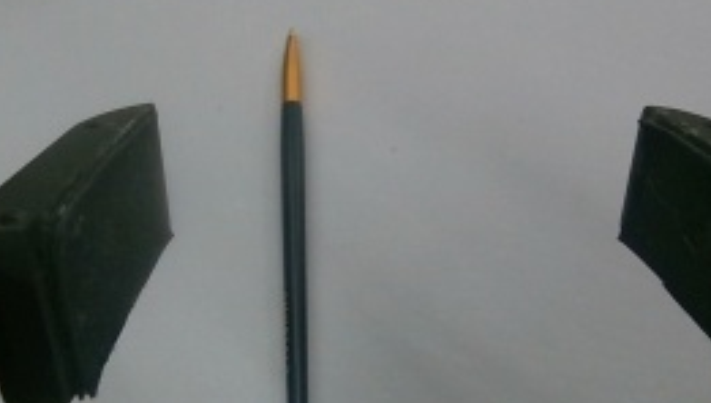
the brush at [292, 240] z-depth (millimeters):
180
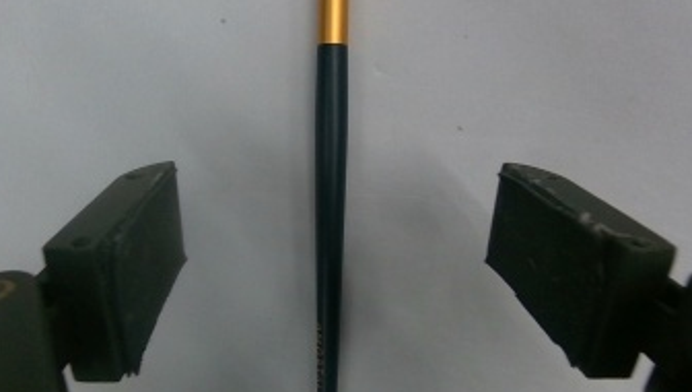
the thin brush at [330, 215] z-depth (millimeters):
116
